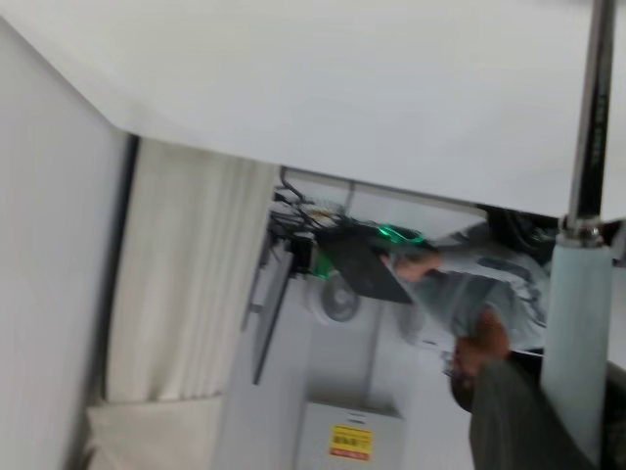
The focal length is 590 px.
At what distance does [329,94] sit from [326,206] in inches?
36.14

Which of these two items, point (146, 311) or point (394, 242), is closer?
point (146, 311)

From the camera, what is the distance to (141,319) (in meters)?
0.768

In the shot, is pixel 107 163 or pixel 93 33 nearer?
pixel 93 33

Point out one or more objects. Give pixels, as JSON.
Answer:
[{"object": "blue spoon", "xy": [579, 323]}]

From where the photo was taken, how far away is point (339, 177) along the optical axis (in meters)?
1.149

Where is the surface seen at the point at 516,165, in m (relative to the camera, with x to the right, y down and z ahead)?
(0.195, -0.070, 0.559)

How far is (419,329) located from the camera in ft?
9.902

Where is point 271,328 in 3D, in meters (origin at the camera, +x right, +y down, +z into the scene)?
(-0.101, 0.243, 1.637)

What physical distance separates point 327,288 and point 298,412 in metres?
0.700

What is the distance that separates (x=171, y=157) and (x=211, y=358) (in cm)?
27.4

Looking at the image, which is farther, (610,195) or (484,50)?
(610,195)

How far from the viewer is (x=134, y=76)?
516 mm

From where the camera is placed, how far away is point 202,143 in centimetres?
71.3

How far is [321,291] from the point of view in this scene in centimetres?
285.8

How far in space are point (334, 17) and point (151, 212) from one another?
1.553 ft

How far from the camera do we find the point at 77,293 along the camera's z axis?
705mm

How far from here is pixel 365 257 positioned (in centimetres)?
172.2
